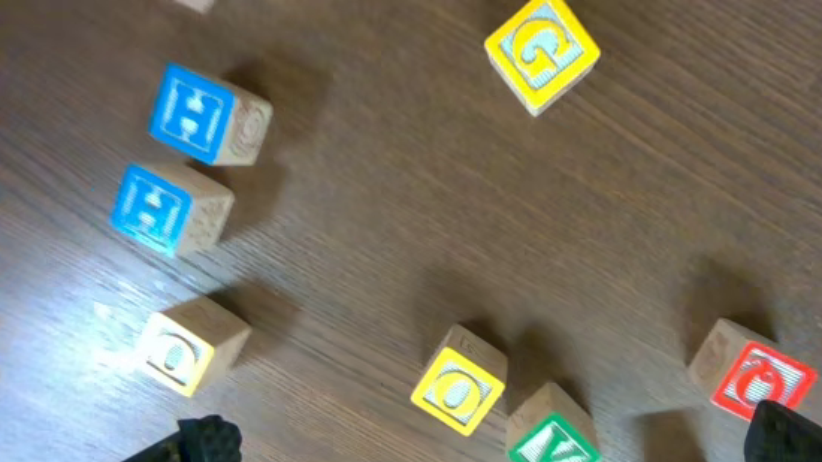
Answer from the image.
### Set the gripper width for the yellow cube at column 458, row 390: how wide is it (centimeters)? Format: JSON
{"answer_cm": 3.2}

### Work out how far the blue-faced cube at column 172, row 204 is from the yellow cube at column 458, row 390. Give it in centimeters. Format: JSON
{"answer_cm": 14.1}

